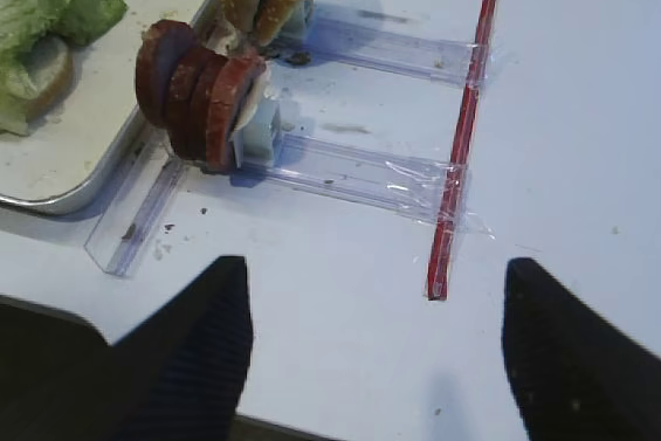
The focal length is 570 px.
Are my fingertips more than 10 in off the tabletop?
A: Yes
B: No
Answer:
B
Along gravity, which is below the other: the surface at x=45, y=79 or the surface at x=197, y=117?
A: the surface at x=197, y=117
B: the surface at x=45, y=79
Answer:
B
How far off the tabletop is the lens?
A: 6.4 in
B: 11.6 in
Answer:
B
